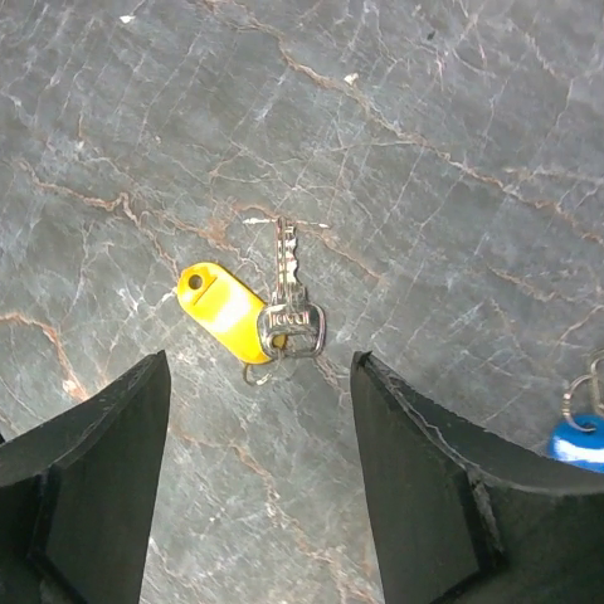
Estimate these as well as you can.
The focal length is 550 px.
Q1. Looking from the camera, should the label 'the yellow-tagged key located at x=218, y=301 is on the right of the blue key located at x=595, y=449' be rejected? Format: JSON
A1. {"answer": "yes"}

Q2. With 12 o'clock as straight ahead, which is closer to the direction of the blue key located at x=595, y=449 for a viewer in front of the camera looking back at it: 3 o'clock or 9 o'clock? Format: JSON
A2. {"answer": "9 o'clock"}

Q3. Zoomed in at the top of this image and scrolling down, which of the yellow-tagged key located at x=218, y=301 or the blue key located at x=595, y=449 comes into view first? Format: JSON
A3. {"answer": "the yellow-tagged key"}

